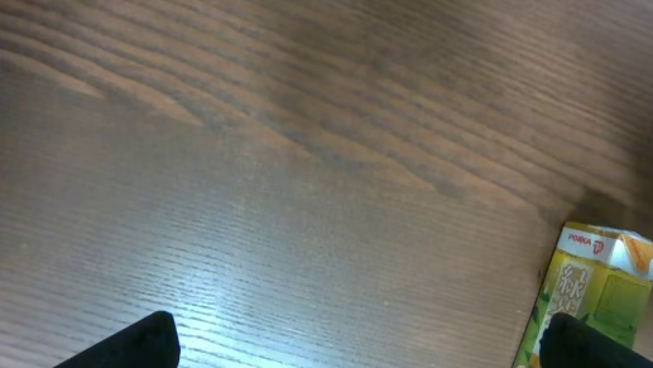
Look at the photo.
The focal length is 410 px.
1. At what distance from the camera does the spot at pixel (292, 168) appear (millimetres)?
273 millimetres
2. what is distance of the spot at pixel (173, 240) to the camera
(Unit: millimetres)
268 millimetres
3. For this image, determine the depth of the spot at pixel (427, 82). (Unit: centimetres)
27.9 centimetres
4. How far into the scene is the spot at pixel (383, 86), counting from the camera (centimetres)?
27.7 centimetres
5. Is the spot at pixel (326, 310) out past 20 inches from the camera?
Nope
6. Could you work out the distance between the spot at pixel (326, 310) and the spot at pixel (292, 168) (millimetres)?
99 millimetres
